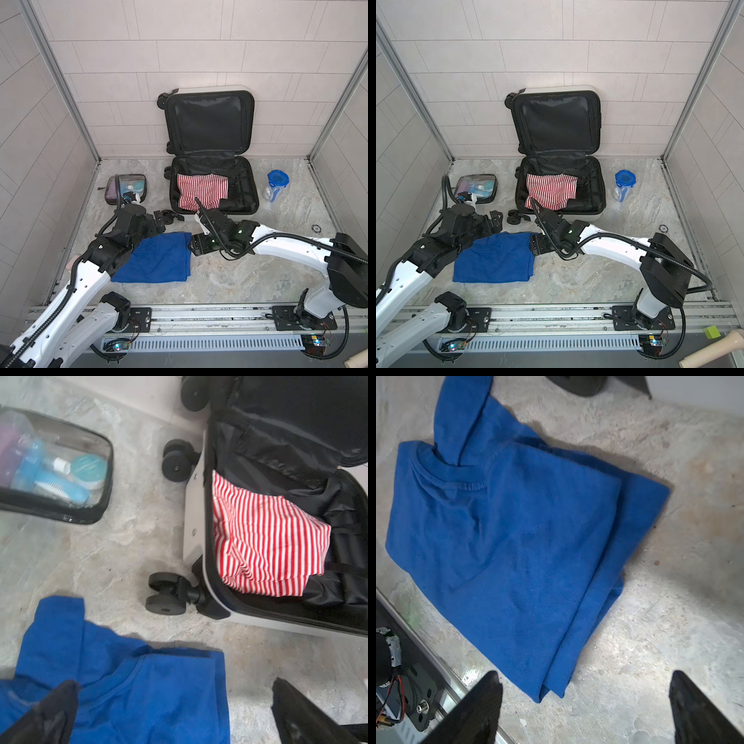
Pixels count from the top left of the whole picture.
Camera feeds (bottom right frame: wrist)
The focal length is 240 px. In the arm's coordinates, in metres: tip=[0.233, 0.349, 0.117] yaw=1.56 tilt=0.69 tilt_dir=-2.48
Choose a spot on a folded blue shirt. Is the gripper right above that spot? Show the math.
Folded blue shirt: at (511, 527)
Where the gripper would land: (636, 624)
Error right in the picture ≈ -0.105 m
Error up in the picture ≈ 0.076 m
Picture right, in the arm's axes = (cos(yaw), sin(yaw)) = (cos(1.56), sin(1.56)) = (0.011, 1.000)
Picture up, in the arm's axes = (-sin(yaw), cos(yaw)) = (-1.000, 0.011)
Move = error right * picture right + error up * picture up = -0.105 * (0.011, 1.000) + 0.076 * (-1.000, 0.011) = (-0.077, -0.104) m
New position = tip + move = (0.233, 0.349) + (-0.077, -0.104) = (0.156, 0.245) m
Length of the move = sqrt((-0.077)^2 + (-0.104)^2) = 0.129 m
Lined up (within 0.02 m)? 0.129 >= 0.02, so no
